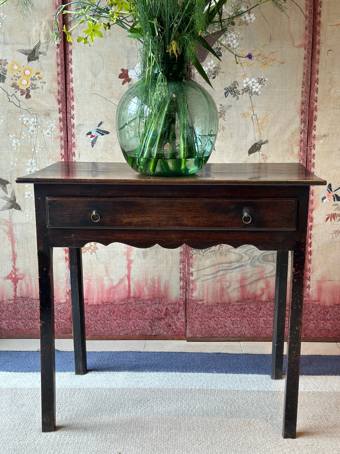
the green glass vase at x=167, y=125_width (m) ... 0.26
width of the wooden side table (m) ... 0.72
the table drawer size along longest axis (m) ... 0.63
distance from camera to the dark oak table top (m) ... 1.61
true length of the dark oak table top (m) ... 0.80
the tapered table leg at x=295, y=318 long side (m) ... 0.66
